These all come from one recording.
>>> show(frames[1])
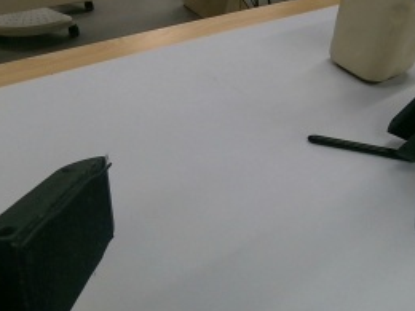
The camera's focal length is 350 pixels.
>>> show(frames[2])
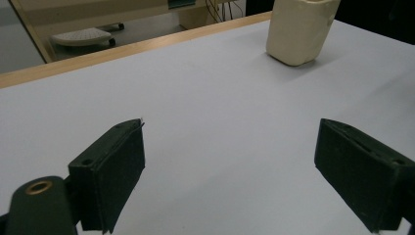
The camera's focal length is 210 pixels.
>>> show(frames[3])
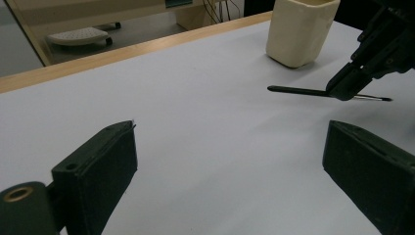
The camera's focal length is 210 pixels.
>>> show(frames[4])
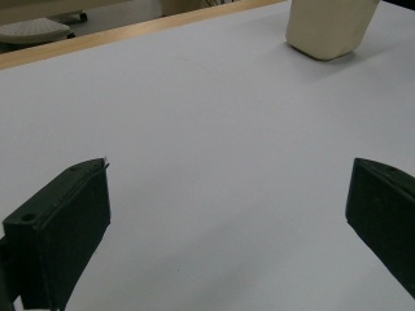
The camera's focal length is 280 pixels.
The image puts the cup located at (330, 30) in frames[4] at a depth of 0.34 m.
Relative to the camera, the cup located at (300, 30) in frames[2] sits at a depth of 0.33 m.
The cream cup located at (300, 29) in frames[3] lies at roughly 0.33 m from the camera.
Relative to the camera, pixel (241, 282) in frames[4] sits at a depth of 0.17 m.
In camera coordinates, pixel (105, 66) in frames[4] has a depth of 0.34 m.
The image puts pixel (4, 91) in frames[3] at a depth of 0.35 m.
